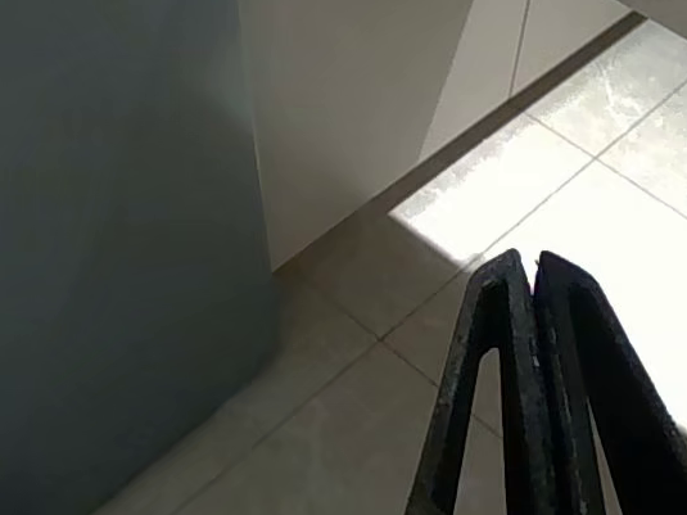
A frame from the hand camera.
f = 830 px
Operator: What's the camera depth reading for pixel (452,17)? In centimeters, please. Roughly is fine. Leave out the unit.
Robot: 111
Operator: Where along the depth axis is pixel (53,437), counting from the camera? In centimeters, please. Roughly is fine. Leave out the unit.
Robot: 92
Operator: Would pixel (216,433) be more than 260 centimeters from the camera in this shot?
Robot: No.
Operator: How far apart, point to point, are pixel (302,278) and pixel (17,236)? In centimeters, please. Roughly is fine. Leave out the unit.
Robot: 57
